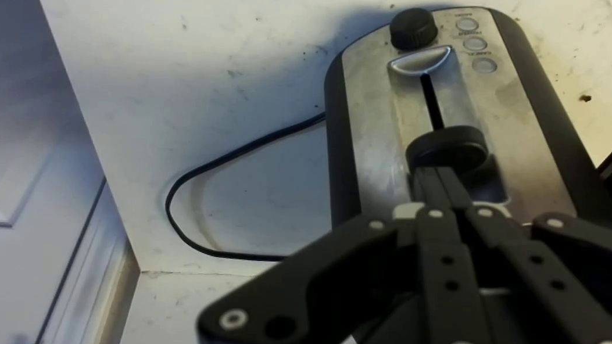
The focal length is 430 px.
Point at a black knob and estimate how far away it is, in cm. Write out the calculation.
Position in the image: (413, 29)
Endpoints: (390, 36), (435, 22)
Span in the image = sqrt((435 - 390)^2 + (36 - 22)^2) = 47 px
Physical span: about 2.7 cm
Distance = focal length * physical span / span in the image = 430 * 2.7 / 47 = 24.7 cm
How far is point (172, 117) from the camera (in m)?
0.344
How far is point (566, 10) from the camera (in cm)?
30.0
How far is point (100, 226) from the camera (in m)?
0.561
